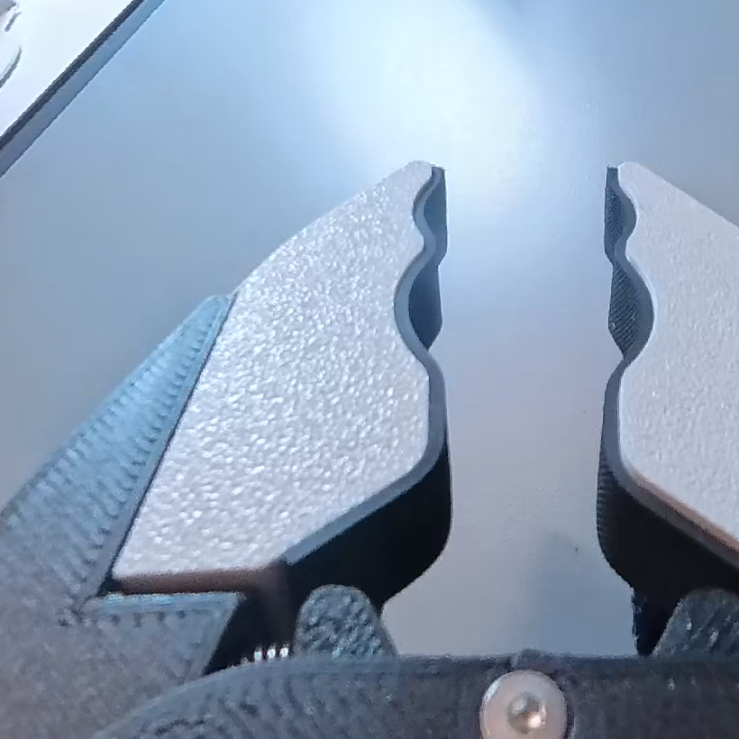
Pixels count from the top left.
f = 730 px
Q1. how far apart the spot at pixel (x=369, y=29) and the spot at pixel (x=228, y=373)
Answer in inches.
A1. 9.8

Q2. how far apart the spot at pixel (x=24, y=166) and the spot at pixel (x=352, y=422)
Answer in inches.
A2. 13.4

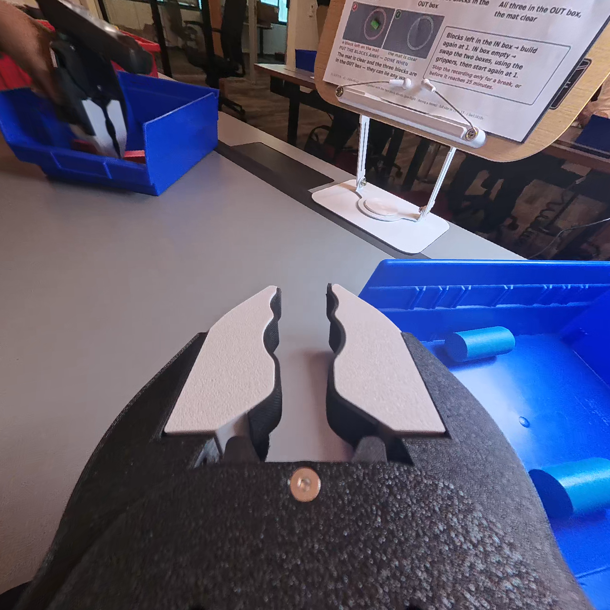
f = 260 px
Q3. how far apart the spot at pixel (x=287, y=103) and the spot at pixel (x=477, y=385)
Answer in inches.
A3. 206.8

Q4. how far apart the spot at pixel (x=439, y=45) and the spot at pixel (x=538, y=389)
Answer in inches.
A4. 15.6

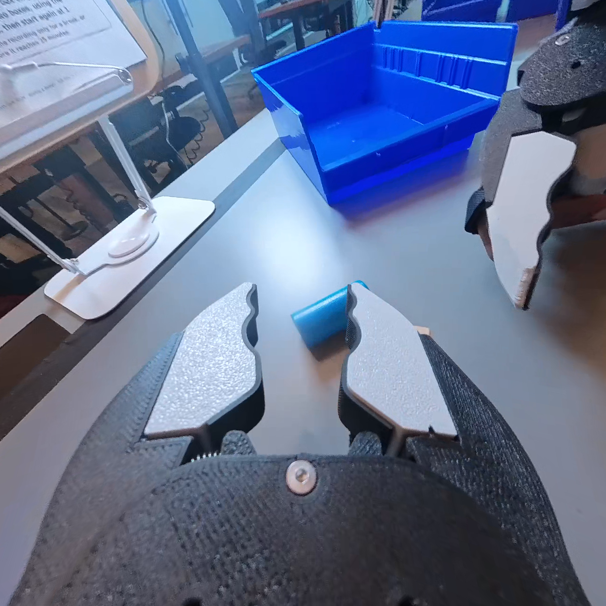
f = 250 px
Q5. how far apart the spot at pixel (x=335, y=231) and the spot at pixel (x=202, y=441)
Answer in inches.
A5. 10.0

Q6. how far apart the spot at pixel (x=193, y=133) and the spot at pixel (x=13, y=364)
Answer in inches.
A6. 81.4

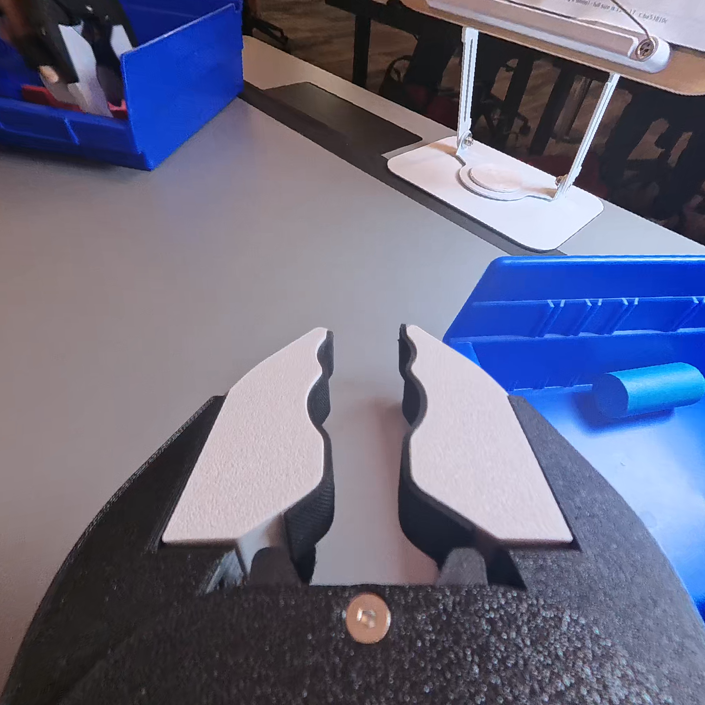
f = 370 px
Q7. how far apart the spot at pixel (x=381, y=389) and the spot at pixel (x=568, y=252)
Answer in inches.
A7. 10.3

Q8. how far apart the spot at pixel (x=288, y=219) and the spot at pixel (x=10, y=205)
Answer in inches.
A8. 9.7

